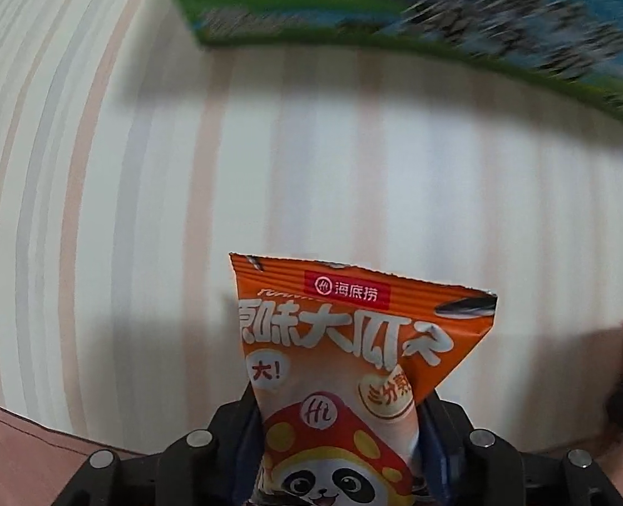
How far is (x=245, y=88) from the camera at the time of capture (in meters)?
0.165

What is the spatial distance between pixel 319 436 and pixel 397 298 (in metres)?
0.041

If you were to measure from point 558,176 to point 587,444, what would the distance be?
182 mm

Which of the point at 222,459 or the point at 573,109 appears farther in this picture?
the point at 573,109

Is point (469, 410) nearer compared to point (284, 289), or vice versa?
point (284, 289)

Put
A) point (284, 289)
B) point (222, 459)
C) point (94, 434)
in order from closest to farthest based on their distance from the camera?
1. point (222, 459)
2. point (284, 289)
3. point (94, 434)

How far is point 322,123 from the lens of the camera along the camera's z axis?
0.163 metres

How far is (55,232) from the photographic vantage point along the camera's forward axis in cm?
16.0

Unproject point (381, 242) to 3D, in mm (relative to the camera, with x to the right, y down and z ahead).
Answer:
(33, -5, 159)

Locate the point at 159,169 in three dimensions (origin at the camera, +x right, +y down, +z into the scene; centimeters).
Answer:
(-7.9, -4.4, 16.1)

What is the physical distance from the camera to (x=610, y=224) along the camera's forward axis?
0.160 m

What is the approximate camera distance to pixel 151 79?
0.166m

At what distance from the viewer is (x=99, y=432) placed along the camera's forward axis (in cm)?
15.0

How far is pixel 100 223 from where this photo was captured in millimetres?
159

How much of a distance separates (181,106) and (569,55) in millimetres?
203

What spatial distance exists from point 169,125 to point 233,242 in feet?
0.247

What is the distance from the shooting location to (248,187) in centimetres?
16.1

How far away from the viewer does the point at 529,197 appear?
0.161 m

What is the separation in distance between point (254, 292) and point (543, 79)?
20.0cm

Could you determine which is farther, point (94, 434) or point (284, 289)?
point (94, 434)

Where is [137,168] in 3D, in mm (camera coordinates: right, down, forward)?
(-93, -46, 162)

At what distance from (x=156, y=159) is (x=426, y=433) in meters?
0.171

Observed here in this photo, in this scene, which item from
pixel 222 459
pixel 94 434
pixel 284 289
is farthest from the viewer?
pixel 94 434
